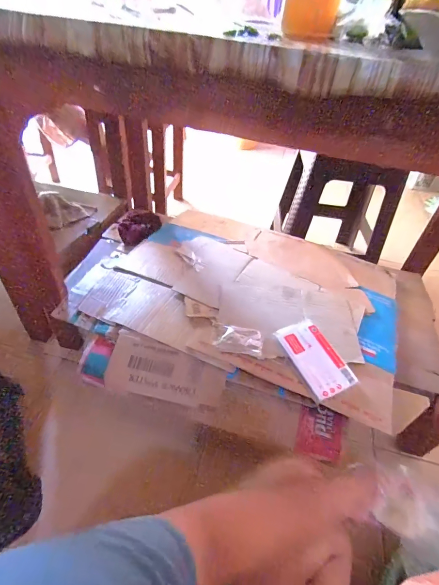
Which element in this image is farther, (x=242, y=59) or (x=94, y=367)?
(x=94, y=367)

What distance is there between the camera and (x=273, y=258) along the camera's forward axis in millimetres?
857

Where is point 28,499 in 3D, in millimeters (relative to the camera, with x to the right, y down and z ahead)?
(-353, 382, 593)

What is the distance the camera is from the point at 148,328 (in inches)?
27.15

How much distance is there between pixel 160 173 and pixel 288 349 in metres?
0.873

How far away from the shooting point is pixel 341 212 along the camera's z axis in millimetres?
1319

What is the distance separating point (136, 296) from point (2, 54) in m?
0.471

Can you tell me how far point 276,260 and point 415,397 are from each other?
0.458 meters

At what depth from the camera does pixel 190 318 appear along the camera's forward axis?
27.10 inches

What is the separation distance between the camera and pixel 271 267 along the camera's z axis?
82.6 centimetres

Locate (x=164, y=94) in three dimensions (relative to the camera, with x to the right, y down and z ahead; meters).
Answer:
(-0.071, -0.254, 0.412)

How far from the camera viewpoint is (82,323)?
73.3cm

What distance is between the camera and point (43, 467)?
721 millimetres

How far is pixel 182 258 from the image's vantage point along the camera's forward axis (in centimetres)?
83.3

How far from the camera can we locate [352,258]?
3.116 ft

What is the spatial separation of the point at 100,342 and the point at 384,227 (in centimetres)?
88.7

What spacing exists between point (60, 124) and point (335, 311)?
111.1 centimetres

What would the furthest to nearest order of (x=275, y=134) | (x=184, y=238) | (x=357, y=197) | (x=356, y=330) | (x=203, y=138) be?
(x=203, y=138) > (x=357, y=197) > (x=184, y=238) > (x=356, y=330) > (x=275, y=134)

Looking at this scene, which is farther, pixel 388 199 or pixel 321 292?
pixel 388 199

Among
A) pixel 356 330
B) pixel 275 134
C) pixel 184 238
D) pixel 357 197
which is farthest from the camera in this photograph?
pixel 357 197

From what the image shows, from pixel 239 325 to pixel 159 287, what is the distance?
0.718ft

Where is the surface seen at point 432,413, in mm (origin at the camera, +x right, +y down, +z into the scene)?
(439, 249, 662)

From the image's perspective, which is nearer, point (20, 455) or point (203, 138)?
point (20, 455)
